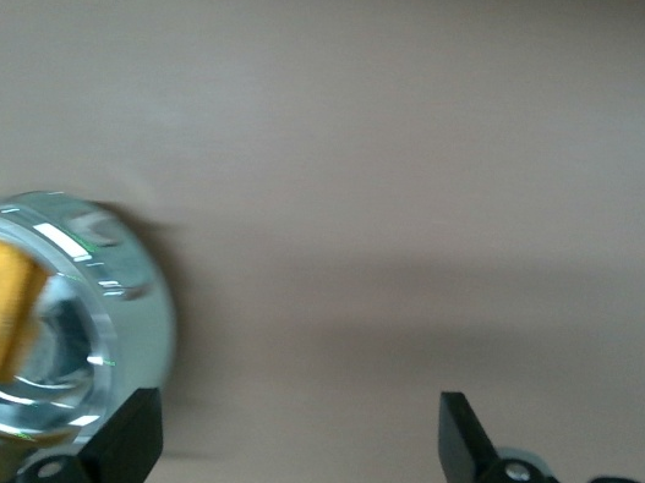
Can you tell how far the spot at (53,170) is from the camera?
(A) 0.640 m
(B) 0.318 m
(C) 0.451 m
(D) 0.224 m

(C)

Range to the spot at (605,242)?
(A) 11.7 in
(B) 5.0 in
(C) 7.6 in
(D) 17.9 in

(D)

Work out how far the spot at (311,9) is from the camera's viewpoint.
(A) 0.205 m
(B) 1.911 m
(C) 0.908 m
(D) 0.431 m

(D)

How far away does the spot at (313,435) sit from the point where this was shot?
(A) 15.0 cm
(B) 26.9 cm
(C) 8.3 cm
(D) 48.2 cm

(D)

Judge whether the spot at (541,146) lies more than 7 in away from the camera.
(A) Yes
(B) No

(A)

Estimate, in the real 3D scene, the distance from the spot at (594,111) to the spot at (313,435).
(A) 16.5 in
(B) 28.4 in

(A)

